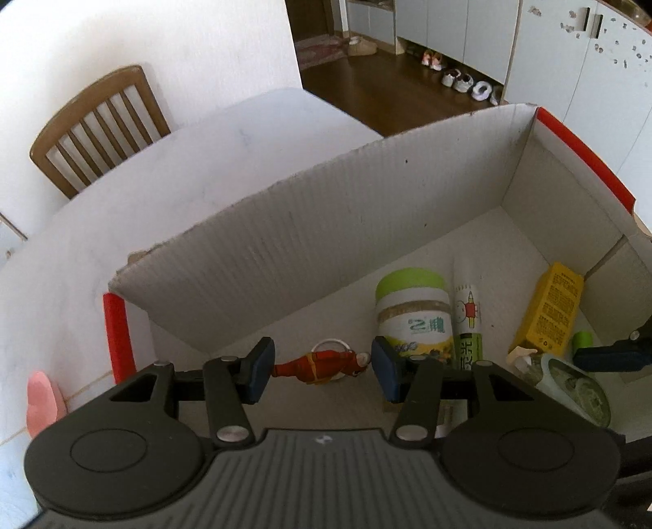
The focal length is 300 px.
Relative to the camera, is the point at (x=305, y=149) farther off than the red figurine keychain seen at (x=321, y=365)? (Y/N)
Y
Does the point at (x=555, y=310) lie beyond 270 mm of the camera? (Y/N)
N
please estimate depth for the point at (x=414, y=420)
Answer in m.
Looks like 0.063 m.
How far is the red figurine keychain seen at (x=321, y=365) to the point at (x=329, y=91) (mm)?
Close to 1969 mm.
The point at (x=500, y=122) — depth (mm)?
The point at (x=500, y=122) sits about 151 mm away.
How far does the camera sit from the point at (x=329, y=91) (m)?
I'd estimate 1.707 m.
